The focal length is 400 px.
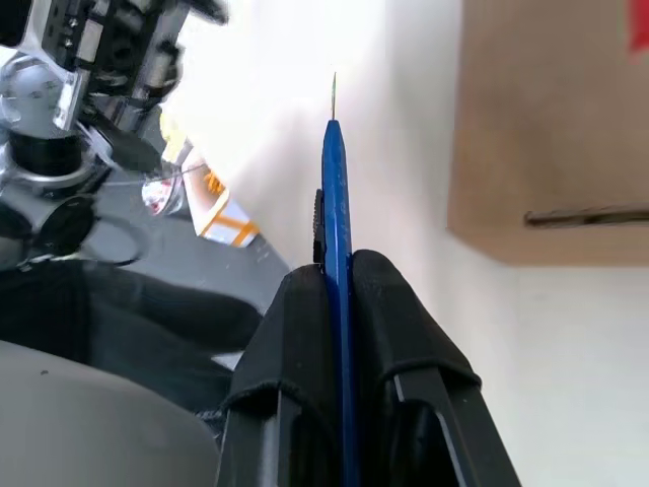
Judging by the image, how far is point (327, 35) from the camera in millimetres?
320

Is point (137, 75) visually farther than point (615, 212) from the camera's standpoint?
Yes

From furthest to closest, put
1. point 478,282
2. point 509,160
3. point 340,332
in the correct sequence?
point 478,282 → point 509,160 → point 340,332

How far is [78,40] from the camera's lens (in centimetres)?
18.3

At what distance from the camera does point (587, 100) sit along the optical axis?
4.95 inches

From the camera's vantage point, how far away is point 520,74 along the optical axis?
143 millimetres

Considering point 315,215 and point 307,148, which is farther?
point 307,148

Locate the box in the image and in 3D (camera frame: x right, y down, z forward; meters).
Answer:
[553, 132], at (0.077, -0.034, 0.131)

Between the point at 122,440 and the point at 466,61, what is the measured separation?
0.252m

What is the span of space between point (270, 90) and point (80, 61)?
0.632 ft

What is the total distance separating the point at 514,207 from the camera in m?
0.134

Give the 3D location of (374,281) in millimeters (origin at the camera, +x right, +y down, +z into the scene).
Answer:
(10, 8, 75)

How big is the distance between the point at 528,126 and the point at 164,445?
0.809 ft

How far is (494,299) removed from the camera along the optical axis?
0.184 m

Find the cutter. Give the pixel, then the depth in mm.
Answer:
(335, 204), 92 mm

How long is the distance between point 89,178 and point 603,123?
34.7 cm

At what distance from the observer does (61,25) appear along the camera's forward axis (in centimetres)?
18.1

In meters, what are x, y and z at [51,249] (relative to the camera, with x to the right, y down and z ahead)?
(-0.243, 0.011, 0.355)

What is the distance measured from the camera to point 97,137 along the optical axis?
21.2 centimetres
